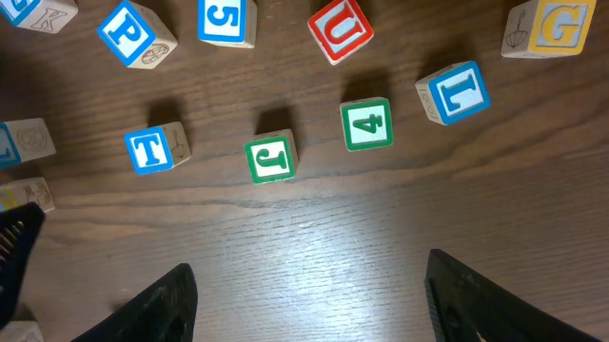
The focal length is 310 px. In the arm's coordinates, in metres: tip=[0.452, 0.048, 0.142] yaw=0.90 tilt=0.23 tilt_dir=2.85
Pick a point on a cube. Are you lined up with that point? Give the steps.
Cube: pixel (134, 32)
Going straight down, the gripper lands at: (319, 174)
Gap right in the picture ≈ -0.117 m
Gap up in the picture ≈ 0.097 m
Picture right, in the arm's axes = (cos(yaw), sin(yaw)) = (cos(0.90), sin(0.90)) = (0.622, 0.783)
Picture up, in the arm's axes = (-sin(yaw), cos(yaw)) = (-0.783, 0.622)
Move = gap right × picture right + gap up × picture up = -0.117 × (0.622, 0.783) + 0.097 × (-0.783, 0.622) = (-0.149, -0.031) m
Goal = tip + move = (0.452, 0.048) + (-0.149, -0.031) = (0.303, 0.017) m
Length of the move = √((-0.149)² + (-0.031)²) = 0.152 m
Lined up (within 0.02 m)? 0.152 ≥ 0.02, so no
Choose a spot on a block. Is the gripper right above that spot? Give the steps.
Block: pixel (548, 23)
Going straight down, the gripper lands at: (319, 174)
Gap right in the picture ≈ 0.129 m
Gap up in the picture ≈ 0.098 m
Picture right, in the arm's axes = (cos(yaw), sin(yaw)) = (cos(0.90), sin(0.90)) = (0.622, 0.783)
Picture up, in the arm's axes = (-sin(yaw), cos(yaw)) = (-0.783, 0.622)
Move = gap right × picture right + gap up × picture up = 0.129 × (0.622, 0.783) + 0.098 × (-0.783, 0.622) = (0.004, 0.162) m
Goal = tip + move = (0.452, 0.048) + (0.004, 0.162) = (0.456, 0.210) m
Length of the move = √(0.004² + 0.162²) = 0.162 m
Lined up (within 0.02 m)? 0.162 ≥ 0.02, so no
